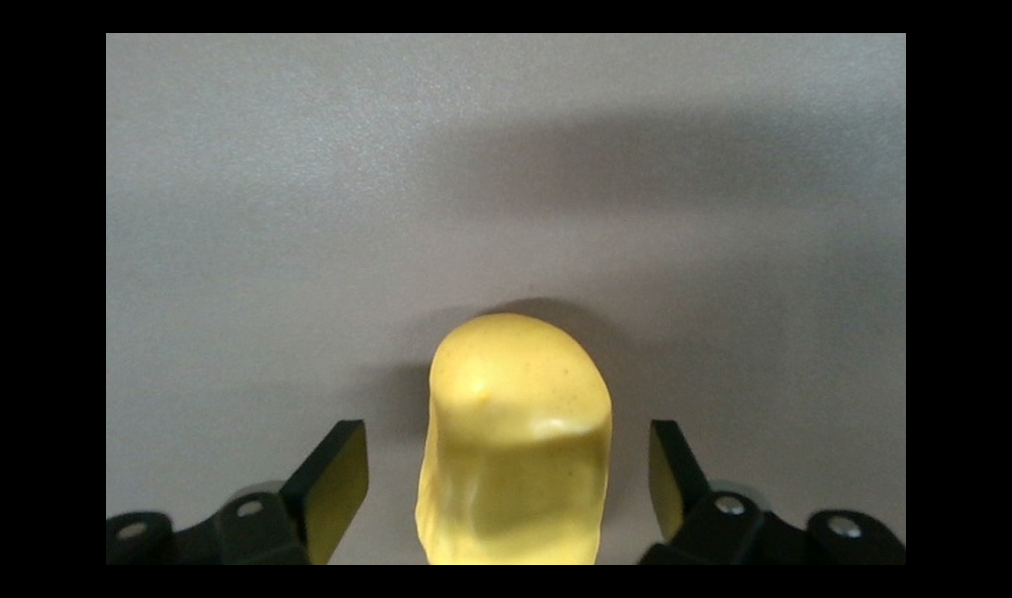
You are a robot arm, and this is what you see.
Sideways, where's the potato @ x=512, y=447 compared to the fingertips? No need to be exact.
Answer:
3 mm to the right
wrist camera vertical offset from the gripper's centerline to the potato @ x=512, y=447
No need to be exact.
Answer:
18 mm up
